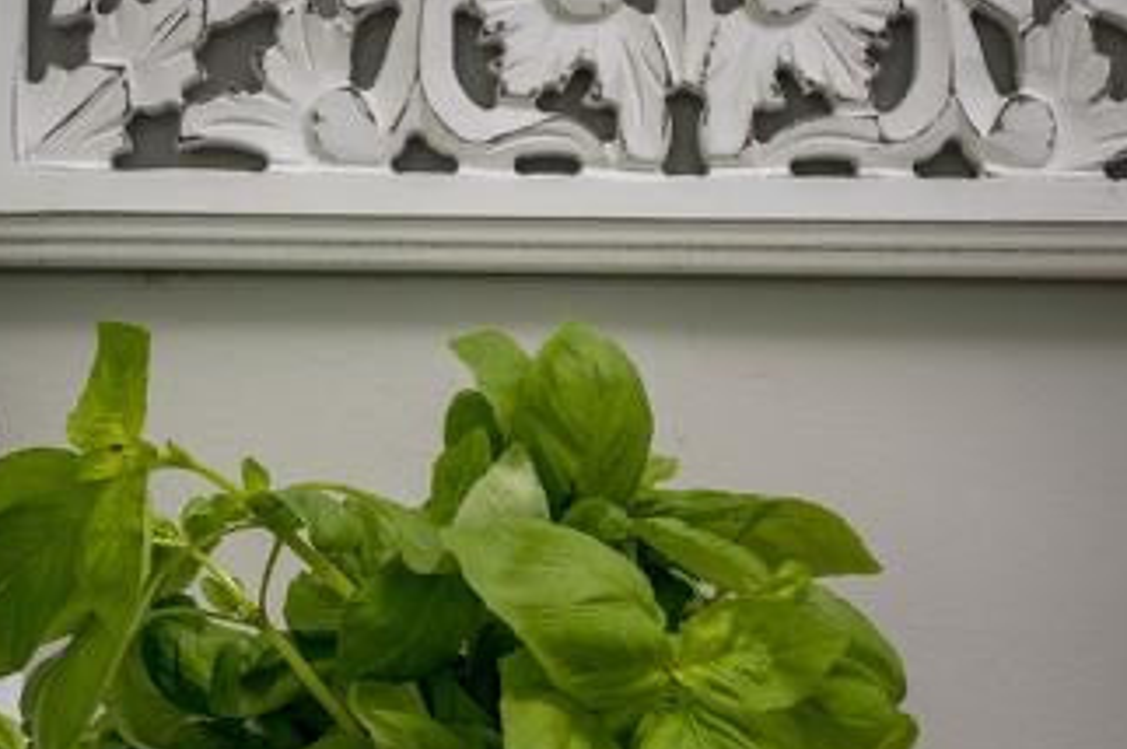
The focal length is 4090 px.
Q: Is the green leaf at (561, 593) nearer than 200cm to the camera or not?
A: yes
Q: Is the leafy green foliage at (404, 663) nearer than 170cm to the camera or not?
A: yes
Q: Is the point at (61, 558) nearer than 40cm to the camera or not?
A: no
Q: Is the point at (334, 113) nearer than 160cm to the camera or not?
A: yes
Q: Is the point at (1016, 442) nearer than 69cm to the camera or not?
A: no
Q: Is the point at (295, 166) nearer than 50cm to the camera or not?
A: no
